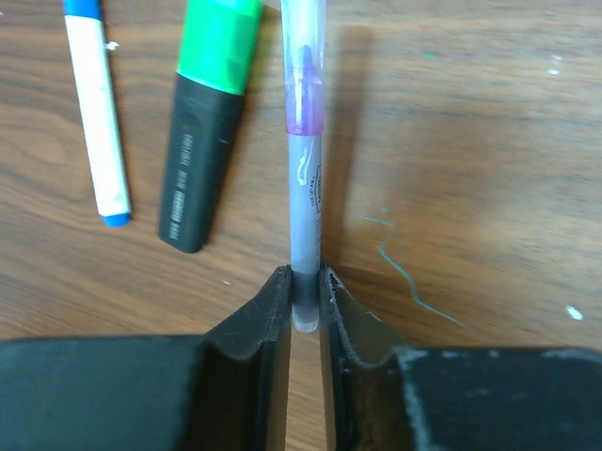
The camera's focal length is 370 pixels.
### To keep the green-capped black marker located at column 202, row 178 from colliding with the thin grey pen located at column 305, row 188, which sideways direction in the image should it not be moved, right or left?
Right.

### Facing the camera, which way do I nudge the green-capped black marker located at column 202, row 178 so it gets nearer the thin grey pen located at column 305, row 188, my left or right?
Left.

